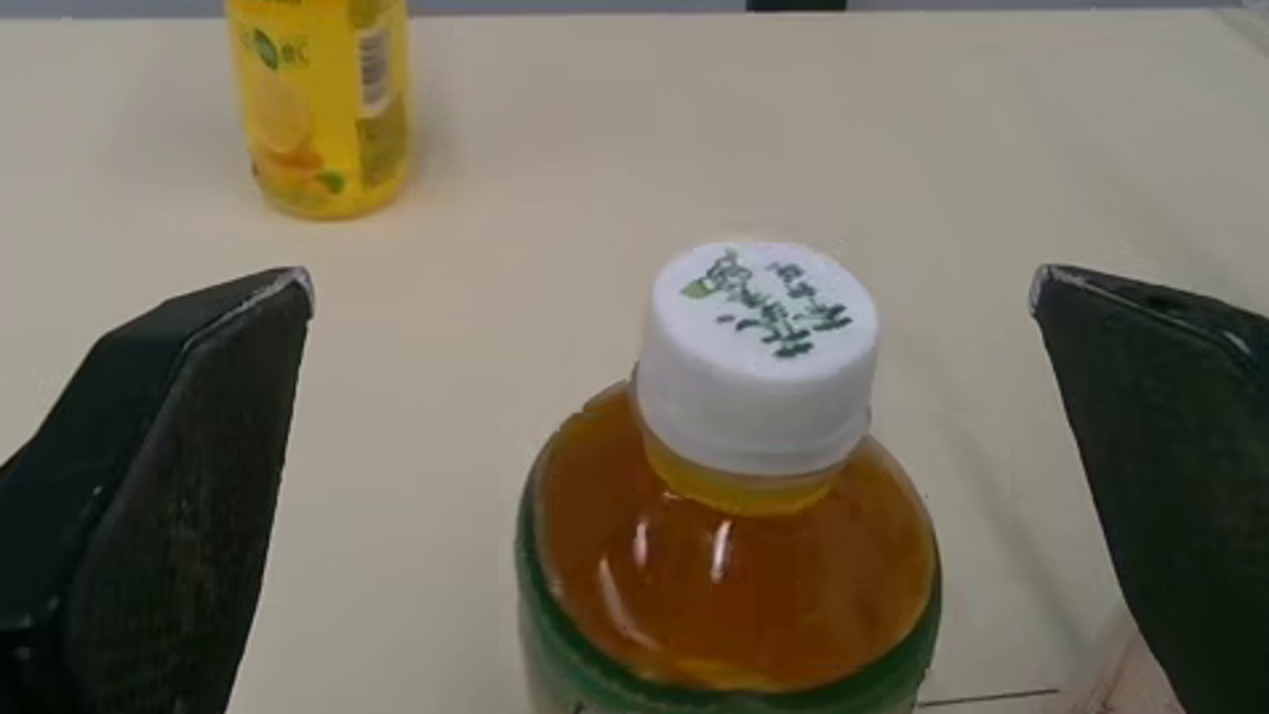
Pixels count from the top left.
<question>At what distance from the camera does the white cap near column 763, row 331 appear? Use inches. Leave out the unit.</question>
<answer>5.0</answer>
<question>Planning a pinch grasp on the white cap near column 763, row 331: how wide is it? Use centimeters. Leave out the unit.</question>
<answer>2.8</answer>
